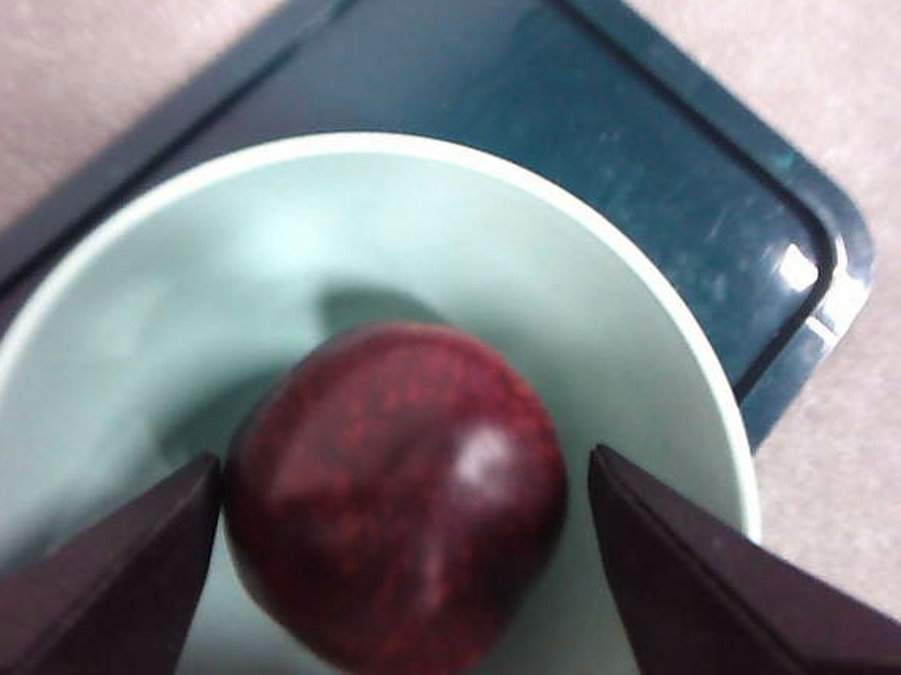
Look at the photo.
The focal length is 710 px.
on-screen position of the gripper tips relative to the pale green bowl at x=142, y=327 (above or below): below
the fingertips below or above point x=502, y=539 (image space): above
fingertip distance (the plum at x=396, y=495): 1 in
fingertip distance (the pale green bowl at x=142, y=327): 2 in
